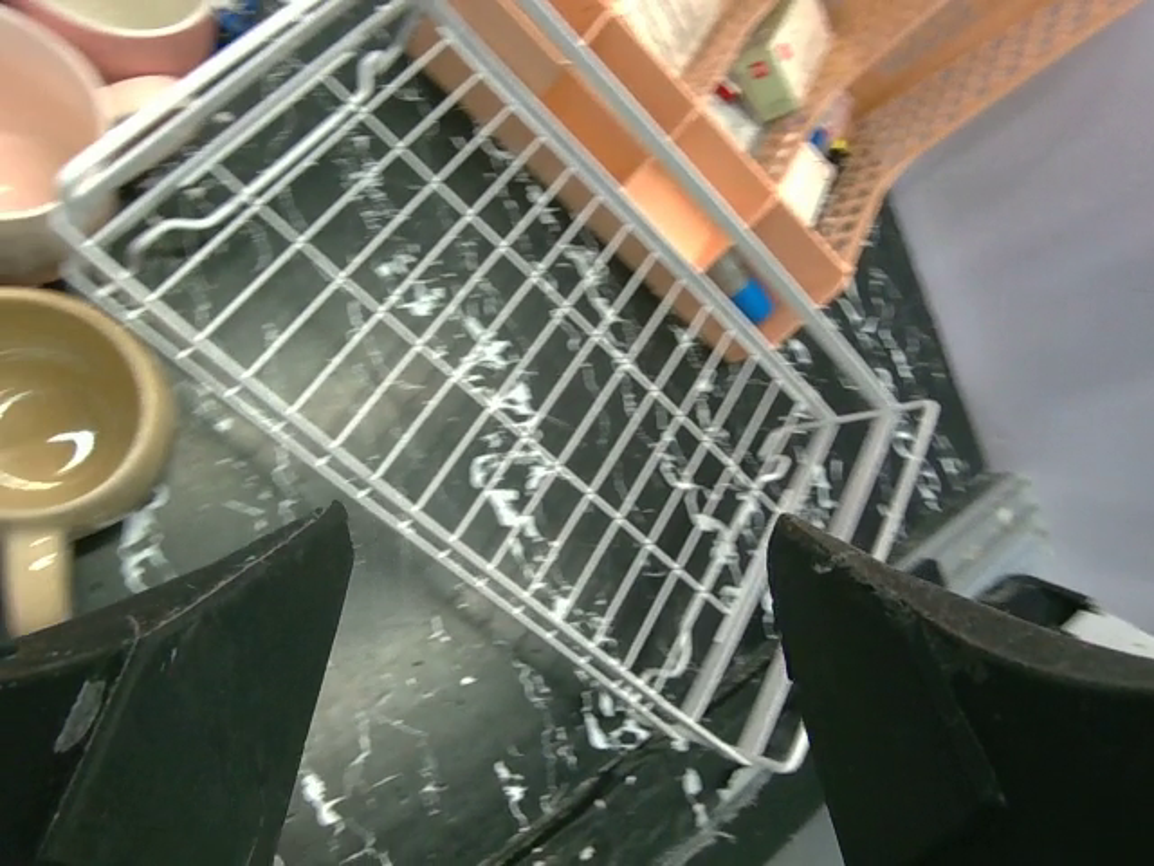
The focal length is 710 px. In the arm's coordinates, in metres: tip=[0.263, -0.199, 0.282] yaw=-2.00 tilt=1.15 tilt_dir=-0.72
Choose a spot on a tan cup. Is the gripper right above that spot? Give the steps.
Tan cup: at (85, 397)
Spot straight below the gripper: (296, 557)
Offset right in the picture ≈ -0.101 m
Offset up in the picture ≈ 0.070 m
Picture right, in the arm's axes = (cos(yaw), sin(yaw)) = (cos(-2.00), sin(-2.00)) = (-0.416, -0.909)
Picture up, in the arm's axes = (-sin(yaw), cos(yaw)) = (0.909, -0.416)
Move = offset right × picture right + offset up × picture up = -0.101 × (-0.416, -0.909) + 0.070 × (0.909, -0.416) = (0.106, 0.063) m
Goal = tip + move = (0.263, -0.199) + (0.106, 0.063) = (0.369, -0.136) m
Distance to move = √(0.106² + 0.063²) = 0.123 m
Lined up (within 0.02 m)? 0.123 ≥ 0.02, so no
